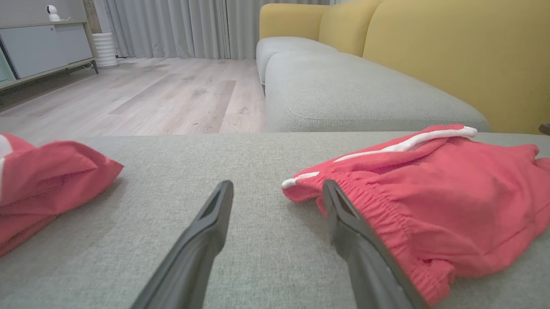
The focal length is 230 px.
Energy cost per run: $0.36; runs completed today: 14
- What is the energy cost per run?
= $0.36 per run
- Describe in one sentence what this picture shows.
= Two dark gripper fingers reach over a grey upholstered surface with red and white cloth items on it, in a room with a yellow and grey sofa, a wood-look floor and grey curtains.
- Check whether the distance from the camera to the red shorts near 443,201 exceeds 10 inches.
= No.
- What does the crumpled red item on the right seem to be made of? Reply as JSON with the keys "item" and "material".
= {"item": "crumpled red item on the right", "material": "fabric"}
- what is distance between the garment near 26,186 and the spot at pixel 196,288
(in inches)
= 6.8
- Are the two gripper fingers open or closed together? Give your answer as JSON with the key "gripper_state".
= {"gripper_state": "open"}
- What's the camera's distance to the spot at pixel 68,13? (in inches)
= 89.9
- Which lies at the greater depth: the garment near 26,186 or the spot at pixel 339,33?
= spot at pixel 339,33
